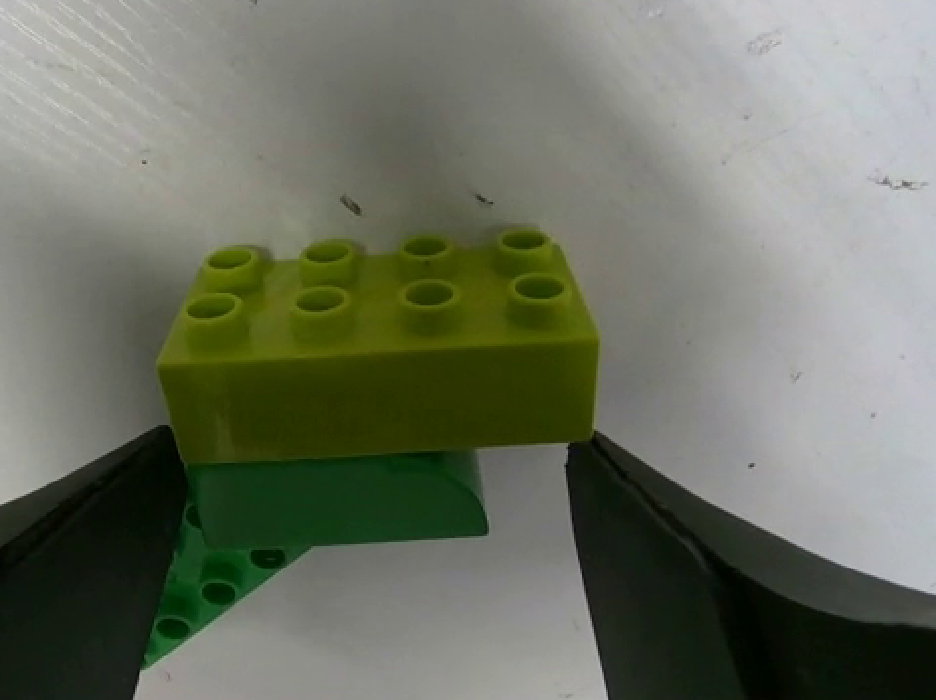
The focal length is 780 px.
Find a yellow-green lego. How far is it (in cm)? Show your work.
Pixel: (339, 350)
Endpoints: (160, 358), (595, 333)
Apparent span = √((595 − 160)² + (358 − 333)²) = 436 px
True span ≈ 6.2 cm
Distance from the camera = focal length × true span / apparent span = 780 × 6.2 / 436 = 11.1 cm
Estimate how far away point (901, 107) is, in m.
0.122
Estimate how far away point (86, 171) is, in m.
0.125
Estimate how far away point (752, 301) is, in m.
0.141
